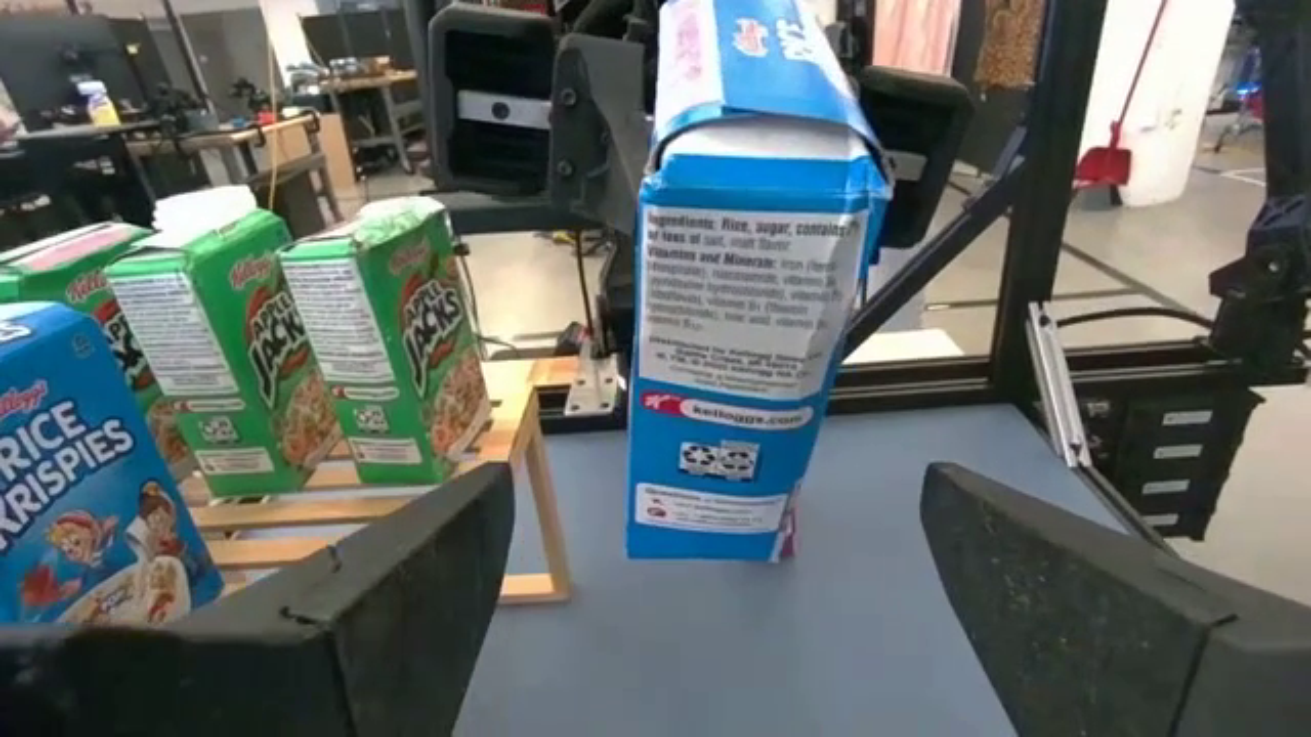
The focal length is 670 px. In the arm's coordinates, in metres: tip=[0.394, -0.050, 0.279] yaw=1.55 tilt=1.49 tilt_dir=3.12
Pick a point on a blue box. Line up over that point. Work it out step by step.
Blue box: pixel (767, 191)
Going straight down, the gripper lands: below the image
Gap right in the image ≈ 0.009 m
Gap up in the image ≈ 0.009 m
Image right, in the arm's axes = (cos(yaw), sin(yaw)) = (cos(1.55), sin(1.55)) = (0.021, 1.000)
Image up, in the arm's axes = (-sin(yaw), cos(yaw)) = (-1.000, 0.021)
Move = gap right × image right + gap up × image up = 0.009 × (0.021, 1.000) + 0.009 × (-1.000, 0.021) = (-0.009, 0.009) m
New position = tip + move = (0.394, -0.050) + (-0.009, 0.009) = (0.385, -0.041) m
Distance to move = √((-0.009)² + 0.009²) = 0.013 m
Lined up before moving (within 0.02 m)? 0.013 < 0.02, so yes
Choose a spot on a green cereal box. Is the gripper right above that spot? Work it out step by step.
Green cereal box: pixel (371, 273)
Going straight down, the gripper lands: below the image
Gap right in the image ≈ -0.129 m
Gap up in the image ≈ 0.167 m
Image right, in the arm's axes = (cos(yaw), sin(yaw)) = (cos(1.55), sin(1.55)) = (0.021, 1.000)
Image up, in the arm's axes = (-sin(yaw), cos(yaw)) = (-1.000, 0.021)
Move = gap right × image right + gap up × image up = -0.129 × (0.021, 1.000) + 0.167 × (-1.000, 0.021) = (-0.170, -0.125) m
New position = tip + move = (0.394, -0.050) + (-0.170, -0.125) = (0.224, -0.175) m
Distance to move = √((-0.170)² + (-0.125)²) = 0.211 m
Lined up (within 0.02 m)? 0.211 ≥ 0.02, so no
